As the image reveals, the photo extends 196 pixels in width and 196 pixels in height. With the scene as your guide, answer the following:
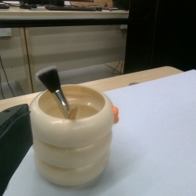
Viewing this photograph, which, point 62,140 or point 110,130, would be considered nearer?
point 62,140

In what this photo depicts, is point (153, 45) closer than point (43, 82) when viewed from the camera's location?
No

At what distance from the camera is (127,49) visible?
144.9 centimetres

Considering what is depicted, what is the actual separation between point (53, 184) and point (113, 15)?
1.460 metres

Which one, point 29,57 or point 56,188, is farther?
point 29,57

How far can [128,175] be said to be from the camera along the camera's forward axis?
24.1cm

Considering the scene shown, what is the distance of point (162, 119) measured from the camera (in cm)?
35.7

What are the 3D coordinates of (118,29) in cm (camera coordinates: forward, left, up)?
(180.5, -20.5, 70.5)

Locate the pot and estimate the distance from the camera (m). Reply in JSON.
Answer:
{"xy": [70, 139], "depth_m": 0.177}

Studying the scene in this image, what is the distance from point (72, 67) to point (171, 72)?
3.874 feet

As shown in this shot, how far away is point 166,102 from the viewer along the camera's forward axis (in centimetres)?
41.6

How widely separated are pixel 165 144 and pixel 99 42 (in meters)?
1.580

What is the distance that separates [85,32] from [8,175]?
165.6cm

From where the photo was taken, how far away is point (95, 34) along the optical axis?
1.682 m

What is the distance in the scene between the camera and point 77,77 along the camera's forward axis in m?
2.003

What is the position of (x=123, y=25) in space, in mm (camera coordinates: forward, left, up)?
(1819, -257, 745)

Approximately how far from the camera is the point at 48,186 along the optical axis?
0.219 metres

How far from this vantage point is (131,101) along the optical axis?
41.0 cm
